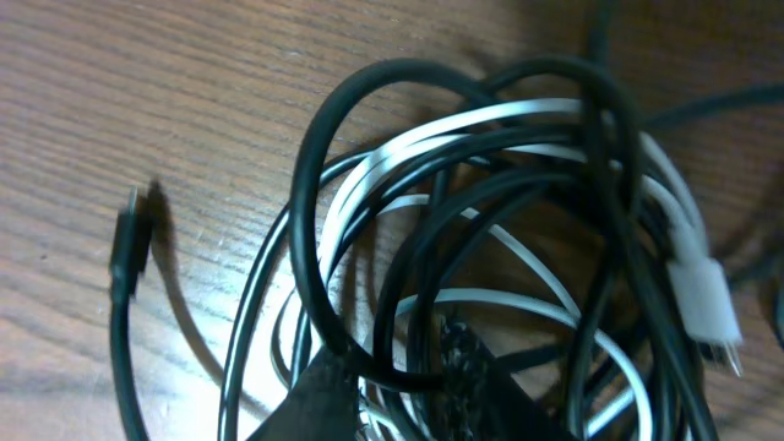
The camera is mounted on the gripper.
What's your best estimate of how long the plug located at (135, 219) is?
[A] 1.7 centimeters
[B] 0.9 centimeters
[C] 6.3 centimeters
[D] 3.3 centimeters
D
